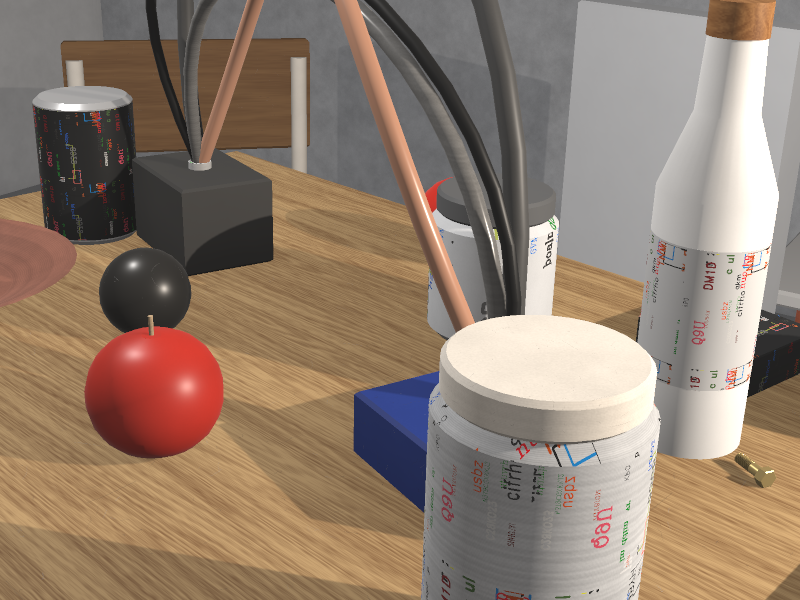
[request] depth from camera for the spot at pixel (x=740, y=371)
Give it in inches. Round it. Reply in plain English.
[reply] The camera is 23 in from the spot at pixel (x=740, y=371).
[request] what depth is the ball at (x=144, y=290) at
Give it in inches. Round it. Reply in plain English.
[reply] Approximately 27 in.
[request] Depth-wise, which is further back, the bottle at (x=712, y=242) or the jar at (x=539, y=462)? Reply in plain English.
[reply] The more distant is the bottle.
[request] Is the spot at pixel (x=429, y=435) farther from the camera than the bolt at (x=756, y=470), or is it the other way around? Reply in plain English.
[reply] The bolt at (x=756, y=470).
